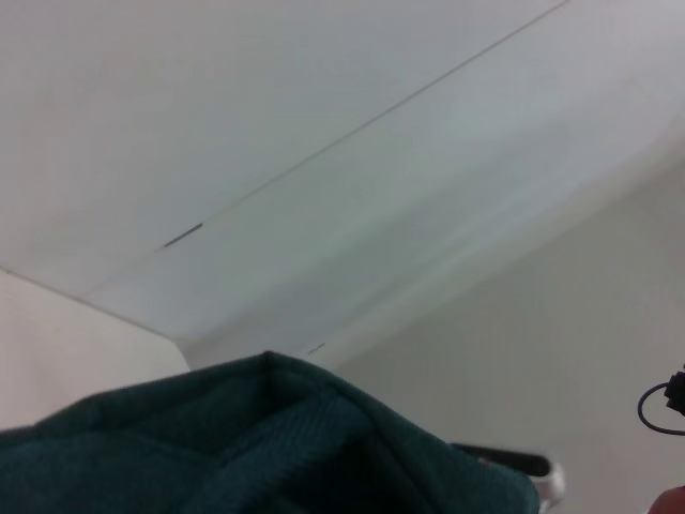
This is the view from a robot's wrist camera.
So how far away from us is pixel 469,295 in this picture in centimeters?
=> 146.2
So how far away from us is pixel 475,412 in this picture in centimeters?
=> 141.2
So how far away from us is pixel 118,50 in this picture in centimeters?
=> 39.9
So how far away from us is pixel 645,115 in this picture in centimeters?
=> 102.9
So how far away from us is pixel 178,90 in this picture in centimeters?
=> 45.5
So how far away from us is pixel 587,58 in this picture in centimeters?
=> 74.1
